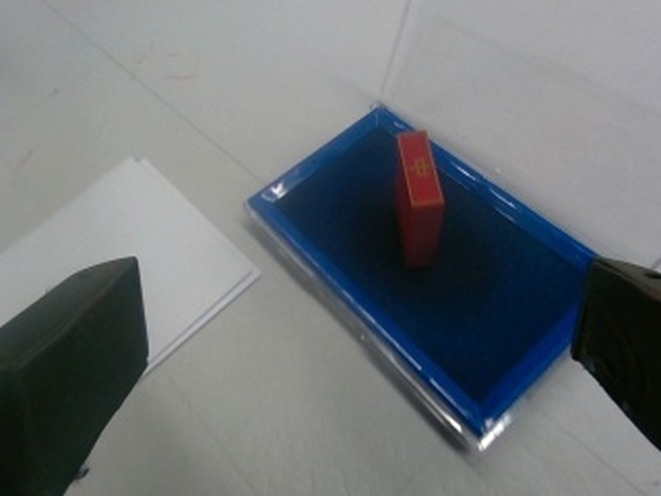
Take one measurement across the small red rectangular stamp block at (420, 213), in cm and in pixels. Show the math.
Physical span ≈ 5.0 cm
Endpoints: (420, 133), (420, 265)
Apparent span = 265 - 133 = 132 px
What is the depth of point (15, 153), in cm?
26.5
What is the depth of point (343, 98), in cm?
25.3
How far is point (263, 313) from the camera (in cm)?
19.3
